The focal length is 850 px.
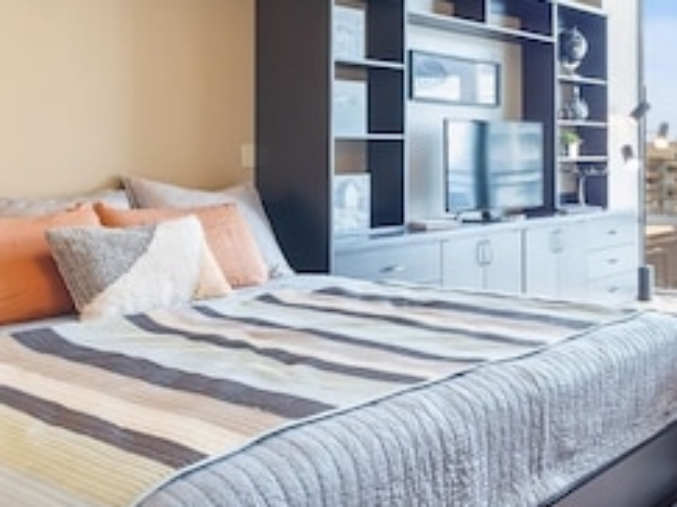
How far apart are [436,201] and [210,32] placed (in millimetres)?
1750

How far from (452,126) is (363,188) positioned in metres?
0.82

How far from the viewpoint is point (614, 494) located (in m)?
2.21

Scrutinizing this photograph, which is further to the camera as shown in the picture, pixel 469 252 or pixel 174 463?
pixel 469 252

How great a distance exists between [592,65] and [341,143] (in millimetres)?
2498

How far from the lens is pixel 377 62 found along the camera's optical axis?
170 inches

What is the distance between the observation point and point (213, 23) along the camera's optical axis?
13.4 feet

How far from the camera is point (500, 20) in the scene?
5.41m

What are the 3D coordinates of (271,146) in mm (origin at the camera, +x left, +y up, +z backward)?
(291, 521, -4136)

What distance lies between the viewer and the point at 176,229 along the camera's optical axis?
3053 mm

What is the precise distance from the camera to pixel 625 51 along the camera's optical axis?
20.8ft

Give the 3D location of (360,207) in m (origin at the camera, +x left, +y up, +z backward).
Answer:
(-0.14, 0.25, -4.43)

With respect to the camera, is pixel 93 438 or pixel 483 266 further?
pixel 483 266

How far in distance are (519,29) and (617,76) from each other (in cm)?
121

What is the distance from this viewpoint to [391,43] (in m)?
4.40

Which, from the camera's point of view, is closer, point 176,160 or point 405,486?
point 405,486

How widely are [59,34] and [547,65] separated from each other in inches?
125

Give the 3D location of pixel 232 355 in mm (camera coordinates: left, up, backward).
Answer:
(236, -236, -2211)

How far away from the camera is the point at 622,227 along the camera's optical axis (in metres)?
5.76

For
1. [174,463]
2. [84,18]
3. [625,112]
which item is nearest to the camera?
[174,463]

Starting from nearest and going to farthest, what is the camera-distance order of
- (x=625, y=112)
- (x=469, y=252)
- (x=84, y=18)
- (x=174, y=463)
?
(x=174, y=463) → (x=84, y=18) → (x=469, y=252) → (x=625, y=112)

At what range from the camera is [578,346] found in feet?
6.96

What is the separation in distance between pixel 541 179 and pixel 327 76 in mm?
2210
